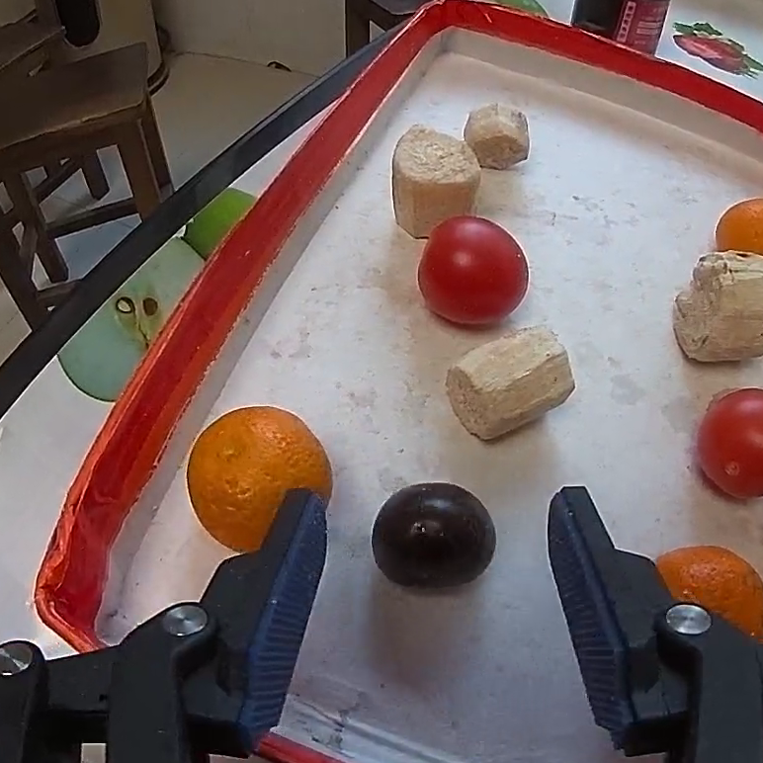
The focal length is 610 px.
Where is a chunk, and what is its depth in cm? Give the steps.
Position in the image: (512, 378)
Endpoints: (452, 409), (566, 354)
Size in pixels = sqrt((566 - 452)^2 + (409 - 354)^2) = 127 px
Physical size: about 3.3 cm
Depth = focal length * physical size / size in pixels = 610 * 3.3 / 127 = 15.9 cm
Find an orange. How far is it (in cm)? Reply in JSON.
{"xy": [248, 458], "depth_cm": 12.7}
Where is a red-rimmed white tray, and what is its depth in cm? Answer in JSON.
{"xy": [446, 708], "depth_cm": 12.3}
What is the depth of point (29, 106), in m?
0.801
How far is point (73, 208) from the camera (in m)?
1.297
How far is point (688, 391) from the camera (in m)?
0.182
